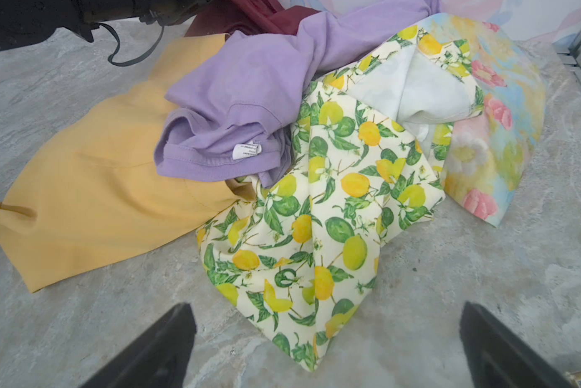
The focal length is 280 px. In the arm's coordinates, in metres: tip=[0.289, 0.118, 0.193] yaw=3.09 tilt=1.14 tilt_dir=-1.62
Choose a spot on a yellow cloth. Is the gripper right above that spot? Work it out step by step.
Yellow cloth: at (88, 210)
Spot straight below the gripper: (329, 363)
Offset right in the picture ≈ -0.212 m
Offset up in the picture ≈ 0.104 m
Picture right, in the arm's axes = (cos(yaw), sin(yaw)) = (cos(3.09), sin(3.09)) = (-0.999, 0.052)
Picture up, in the arm's axes = (-sin(yaw), cos(yaw)) = (-0.052, -0.999)
Move = offset right * picture right + offset up * picture up = -0.212 * (-0.999, 0.052) + 0.104 * (-0.052, -0.999) = (0.206, -0.115) m
Target = tip + move = (0.289, 0.118) + (0.206, -0.115) = (0.495, 0.003) m
Length of the move = sqrt(0.206^2 + (-0.115)^2) = 0.236 m
Lined up (within 0.02 m)? 0.236 >= 0.02, so no
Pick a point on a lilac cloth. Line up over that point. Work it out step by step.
Lilac cloth: at (238, 98)
Spot straight below the gripper: (329, 363)
Offset right in the picture ≈ -0.082 m
Offset up in the picture ≈ 0.188 m
Picture right, in the arm's axes = (cos(yaw), sin(yaw)) = (cos(3.09), sin(3.09)) = (-0.999, 0.052)
Picture up, in the arm's axes = (-sin(yaw), cos(yaw)) = (-0.052, -0.999)
Move = offset right * picture right + offset up * picture up = -0.082 * (-0.999, 0.052) + 0.188 * (-0.052, -0.999) = (0.072, -0.192) m
Target = tip + move = (0.289, 0.118) + (0.072, -0.192) = (0.361, -0.074) m
Length of the move = sqrt(0.072^2 + (-0.192)^2) = 0.205 m
Lined up already (within 0.02 m)? 0.205 >= 0.02, so no
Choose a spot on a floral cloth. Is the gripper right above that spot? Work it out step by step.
Floral cloth: at (288, 248)
Spot straight below the gripper: (329, 363)
Offset right in the picture ≈ -0.034 m
Offset up in the picture ≈ 0.074 m
Picture right, in the arm's axes = (cos(yaw), sin(yaw)) = (cos(3.09), sin(3.09)) = (-0.999, 0.052)
Picture up, in the arm's axes = (-sin(yaw), cos(yaw)) = (-0.052, -0.999)
Move = offset right * picture right + offset up * picture up = -0.034 * (-0.999, 0.052) + 0.074 * (-0.052, -0.999) = (0.030, -0.076) m
Target = tip + move = (0.289, 0.118) + (0.030, -0.076) = (0.319, 0.042) m
Length of the move = sqrt(0.030^2 + (-0.076)^2) = 0.082 m
Lined up (within 0.02 m)? 0.082 >= 0.02, so no
